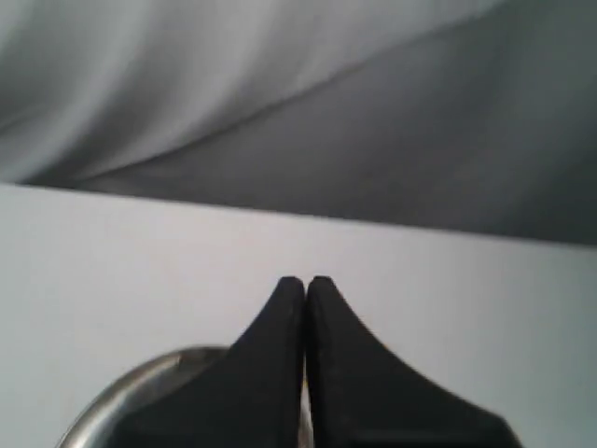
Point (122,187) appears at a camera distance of 46.1 in.
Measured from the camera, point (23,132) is 44.0 in away.
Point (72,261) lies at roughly 26.9 in from the camera.
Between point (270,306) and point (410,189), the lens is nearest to point (270,306).
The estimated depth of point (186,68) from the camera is 34.9 in.
